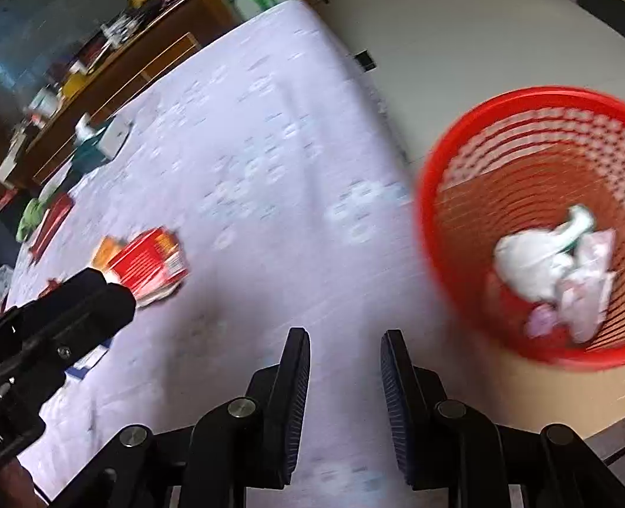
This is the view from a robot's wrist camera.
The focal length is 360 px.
Checking: how far is pixel (52, 165) from pixel (434, 394)? (Unit: centimetres) Just the number. -> 165
Under 50 cm from the camera, pixel (52, 165)? -> No.
what depth is pixel (155, 344) at
(Unit: centimetres) Just the number. -> 32
How much more remote from the camera is pixel (162, 251) than pixel (190, 433)? (Unit: centimetres) Just the number. -> 29
Calculate the distance from pixel (120, 400) to pixel (162, 251). (Unit: centimetres) Just the number. -> 16
How far from the camera would you say pixel (120, 400) is? (Unit: centimetres) Just the number. -> 31
Tell me which of pixel (316, 484) and pixel (434, 394) sits nearer to the lens. -> pixel (434, 394)
